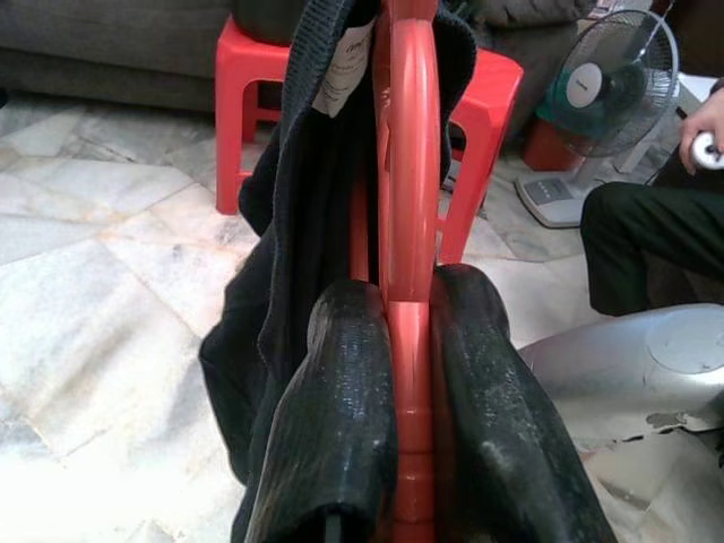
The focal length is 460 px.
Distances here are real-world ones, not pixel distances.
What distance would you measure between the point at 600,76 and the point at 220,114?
3.079 feet

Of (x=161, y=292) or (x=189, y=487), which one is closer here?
(x=189, y=487)

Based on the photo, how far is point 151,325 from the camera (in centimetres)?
95.9

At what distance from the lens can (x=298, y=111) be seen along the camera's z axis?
0.107 m

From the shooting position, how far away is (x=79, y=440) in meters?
0.799

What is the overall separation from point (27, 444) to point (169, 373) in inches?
9.76

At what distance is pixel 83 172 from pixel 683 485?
1.599 meters

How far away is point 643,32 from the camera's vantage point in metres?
1.065

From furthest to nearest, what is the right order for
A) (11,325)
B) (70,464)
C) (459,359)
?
(11,325)
(70,464)
(459,359)

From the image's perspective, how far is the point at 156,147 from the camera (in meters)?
1.325

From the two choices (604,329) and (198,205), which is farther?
(198,205)

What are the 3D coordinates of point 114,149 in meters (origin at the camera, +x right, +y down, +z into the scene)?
(-0.721, -0.348, 1.293)

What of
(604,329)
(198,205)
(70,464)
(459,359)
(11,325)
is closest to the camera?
(459,359)

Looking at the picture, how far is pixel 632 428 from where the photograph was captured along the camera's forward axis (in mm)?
332

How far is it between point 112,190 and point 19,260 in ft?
0.920

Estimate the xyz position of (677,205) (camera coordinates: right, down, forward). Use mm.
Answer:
(548, -116, 794)

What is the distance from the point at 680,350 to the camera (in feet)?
1.021

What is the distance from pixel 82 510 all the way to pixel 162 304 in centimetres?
41.0

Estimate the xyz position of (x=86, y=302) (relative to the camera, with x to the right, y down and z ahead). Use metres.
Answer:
(-0.603, 0.068, 0.972)

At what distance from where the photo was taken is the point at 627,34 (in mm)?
1087

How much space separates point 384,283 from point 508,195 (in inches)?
56.23

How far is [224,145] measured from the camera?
1.101m
